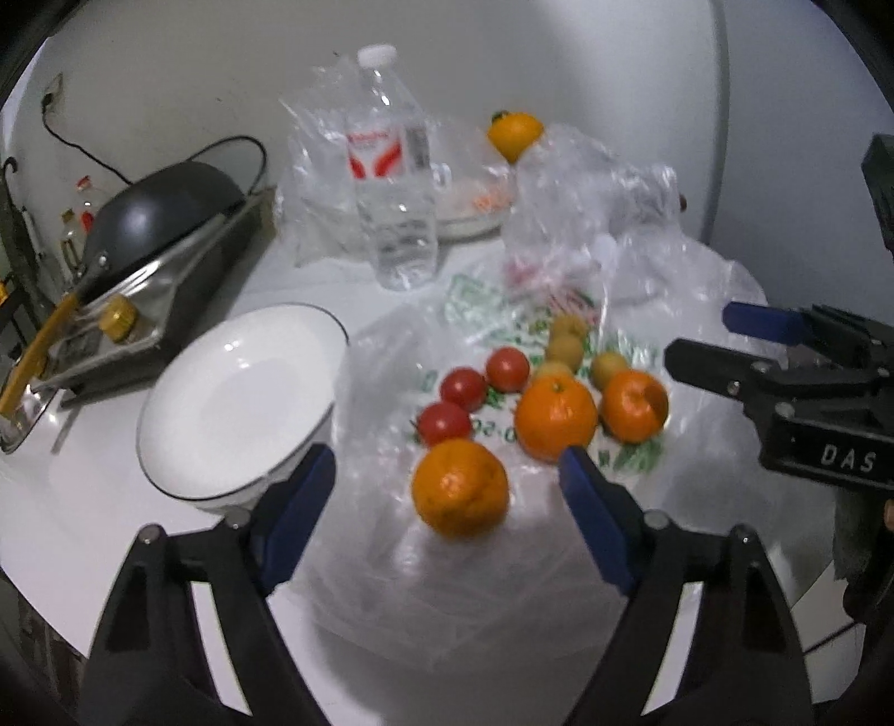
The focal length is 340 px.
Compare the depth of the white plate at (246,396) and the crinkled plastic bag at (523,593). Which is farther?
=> Comparing the crinkled plastic bag at (523,593) and the white plate at (246,396), the more distant object is the white plate.
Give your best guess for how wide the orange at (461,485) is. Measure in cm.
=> A grasp on the orange at (461,485) requires a jaw opening of about 4 cm.
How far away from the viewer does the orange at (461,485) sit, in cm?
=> The estimated depth of the orange at (461,485) from the camera is 13 cm.
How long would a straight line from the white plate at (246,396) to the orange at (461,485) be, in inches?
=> The real-world distance between the white plate at (246,396) and the orange at (461,485) is approximately 7 in.
